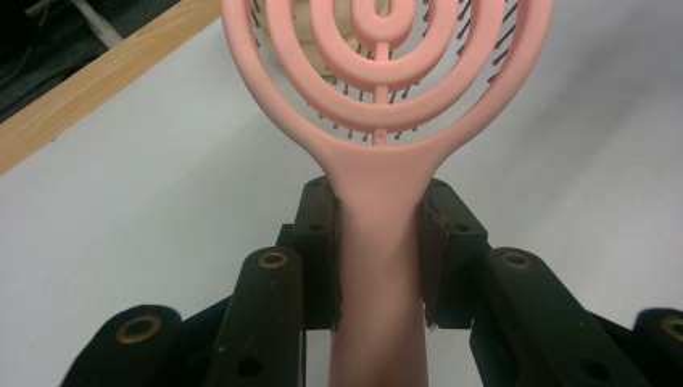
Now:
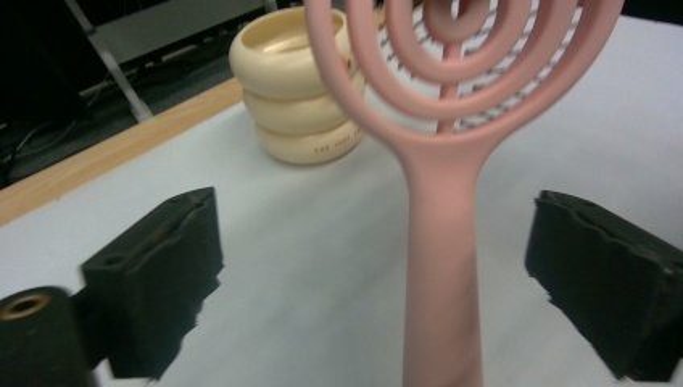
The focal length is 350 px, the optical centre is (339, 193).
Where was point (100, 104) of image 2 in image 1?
[53, 23]
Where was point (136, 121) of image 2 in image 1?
[99, 42]
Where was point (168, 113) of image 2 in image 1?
[148, 28]
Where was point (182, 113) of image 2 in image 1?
[166, 26]
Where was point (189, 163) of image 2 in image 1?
[192, 85]
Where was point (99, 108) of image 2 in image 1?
[53, 30]
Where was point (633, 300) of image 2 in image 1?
on the gripper
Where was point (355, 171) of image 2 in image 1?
hidden
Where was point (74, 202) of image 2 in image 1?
[75, 141]
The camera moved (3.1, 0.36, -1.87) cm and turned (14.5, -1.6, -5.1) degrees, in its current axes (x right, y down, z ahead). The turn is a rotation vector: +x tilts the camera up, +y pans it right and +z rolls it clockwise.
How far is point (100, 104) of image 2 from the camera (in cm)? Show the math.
In image 1: (53, 23)
Lens distortion: small
Without the rotation = (53, 23) rotated by (-14.5, 1.6, 5.1) degrees = (104, 104)
Shift in x = 104 - 100 = 4 px, too small to triangulate
Depth by eye ≈ 164.6 cm
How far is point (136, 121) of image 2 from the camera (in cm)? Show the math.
In image 1: (99, 42)
Lens distortion: small
Without the rotation = (99, 42) rotated by (-14.5, 1.6, 5.1) degrees = (140, 122)
Shift in x = 140 - 136 = 4 px, too small to triangulate
Depth by eye ≈ 153.1 cm
